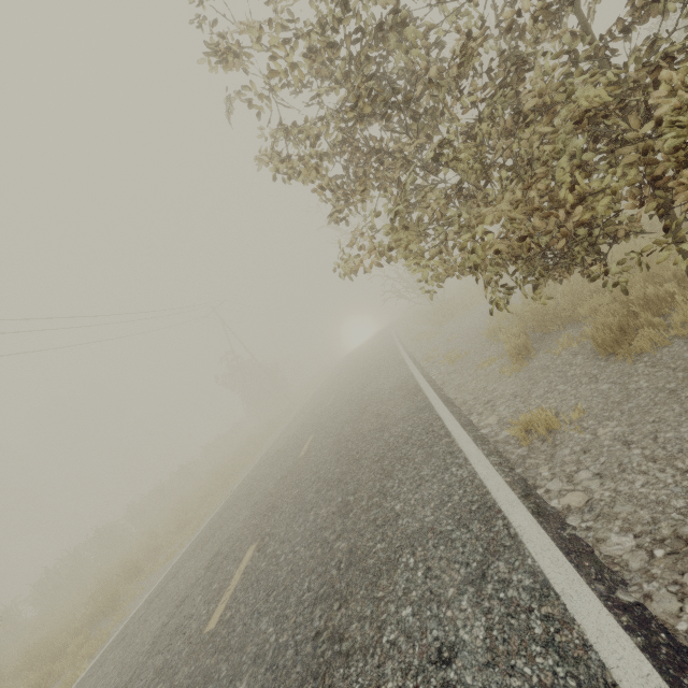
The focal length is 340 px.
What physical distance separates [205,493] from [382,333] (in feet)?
74.4

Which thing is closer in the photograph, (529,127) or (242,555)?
(529,127)

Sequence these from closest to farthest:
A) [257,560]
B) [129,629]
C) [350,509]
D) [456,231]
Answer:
[456,231]
[350,509]
[257,560]
[129,629]

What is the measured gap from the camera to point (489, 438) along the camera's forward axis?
166 inches

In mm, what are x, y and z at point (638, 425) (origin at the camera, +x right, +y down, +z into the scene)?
(2526, 697, 2955)

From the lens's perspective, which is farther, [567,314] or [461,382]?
[461,382]

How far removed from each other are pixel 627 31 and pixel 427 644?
514 cm

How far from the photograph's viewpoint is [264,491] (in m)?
8.02

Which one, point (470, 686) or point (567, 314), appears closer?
point (470, 686)

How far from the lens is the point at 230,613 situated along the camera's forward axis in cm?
399

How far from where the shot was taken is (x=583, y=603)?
187 centimetres

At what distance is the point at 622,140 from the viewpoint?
272 centimetres

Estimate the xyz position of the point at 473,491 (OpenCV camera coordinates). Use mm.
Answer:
(1239, 1414, 3291)

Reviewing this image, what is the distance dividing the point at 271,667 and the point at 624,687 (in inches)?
98.8

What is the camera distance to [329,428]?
380 inches

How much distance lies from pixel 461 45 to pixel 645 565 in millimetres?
3747

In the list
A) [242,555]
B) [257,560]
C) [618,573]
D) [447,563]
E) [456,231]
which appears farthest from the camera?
[242,555]

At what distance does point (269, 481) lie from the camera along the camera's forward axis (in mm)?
8727

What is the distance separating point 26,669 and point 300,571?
799cm

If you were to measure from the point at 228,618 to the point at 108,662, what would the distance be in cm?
315

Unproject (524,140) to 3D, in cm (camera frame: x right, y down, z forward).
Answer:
(147, -166, 280)

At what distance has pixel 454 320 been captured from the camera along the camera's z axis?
14117 millimetres
